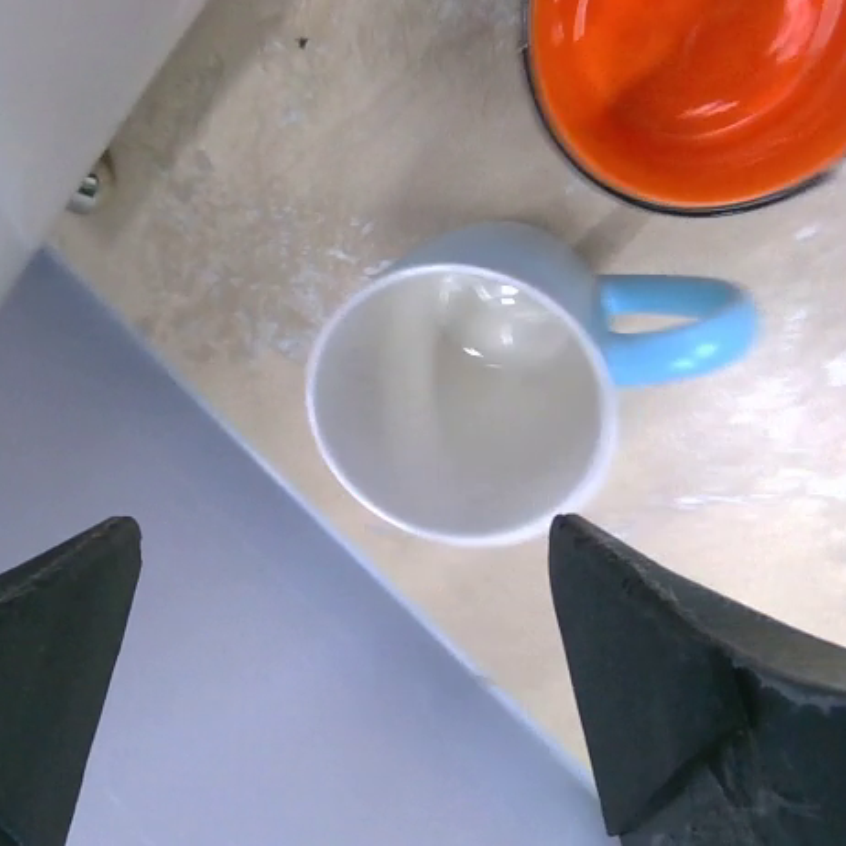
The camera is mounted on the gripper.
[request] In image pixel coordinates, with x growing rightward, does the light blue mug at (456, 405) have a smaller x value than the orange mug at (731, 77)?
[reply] yes
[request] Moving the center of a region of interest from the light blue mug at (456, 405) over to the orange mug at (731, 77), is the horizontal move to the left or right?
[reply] right
